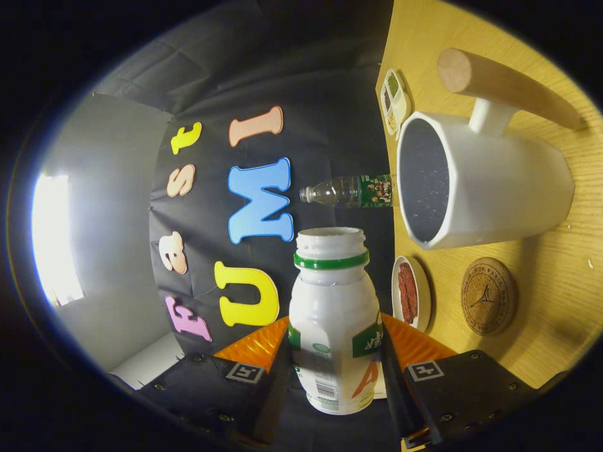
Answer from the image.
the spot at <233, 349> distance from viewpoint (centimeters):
9
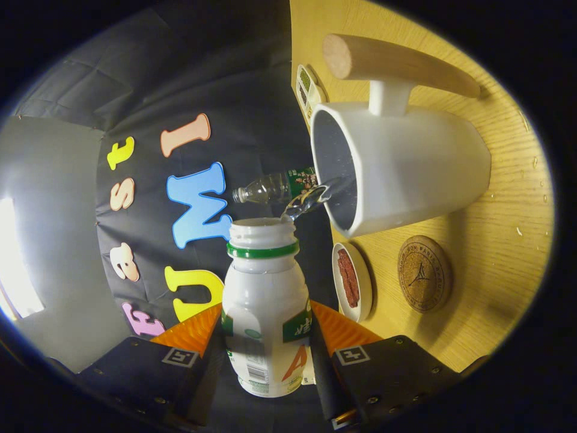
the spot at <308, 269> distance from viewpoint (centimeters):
71
